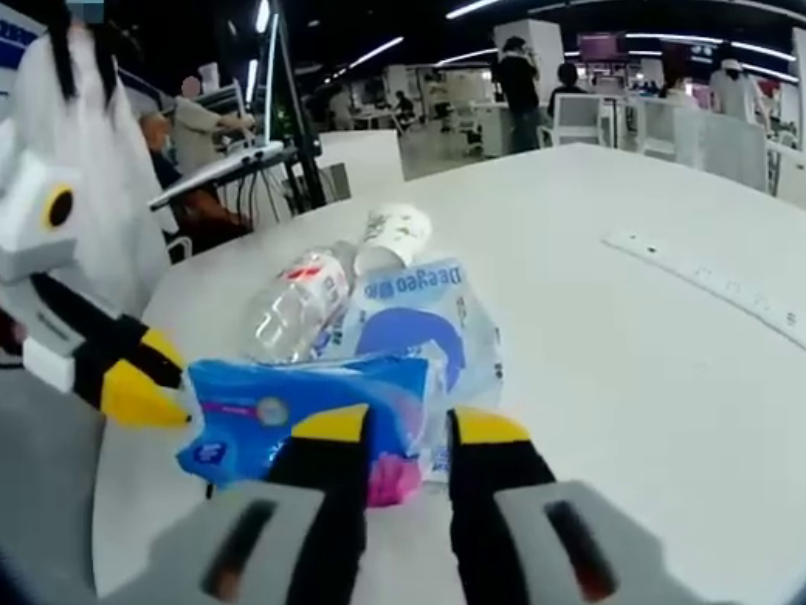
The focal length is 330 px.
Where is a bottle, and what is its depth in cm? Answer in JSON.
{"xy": [303, 300], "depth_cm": 25.1}
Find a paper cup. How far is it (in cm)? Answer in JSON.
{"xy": [399, 230], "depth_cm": 31.6}
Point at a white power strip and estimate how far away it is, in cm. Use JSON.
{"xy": [667, 258], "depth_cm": 27.9}
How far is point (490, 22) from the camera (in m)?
4.447
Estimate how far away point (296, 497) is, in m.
0.061
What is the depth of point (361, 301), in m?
0.290
